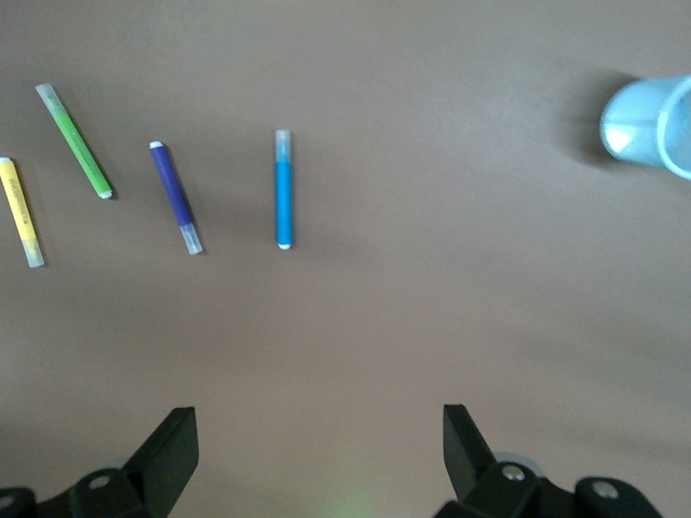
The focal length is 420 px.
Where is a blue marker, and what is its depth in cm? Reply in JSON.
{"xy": [159, 151], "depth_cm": 45.7}
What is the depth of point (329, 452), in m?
0.58
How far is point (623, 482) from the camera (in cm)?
9.6
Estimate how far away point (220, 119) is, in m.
0.45
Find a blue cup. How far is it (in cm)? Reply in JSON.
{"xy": [646, 118], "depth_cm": 35.5}
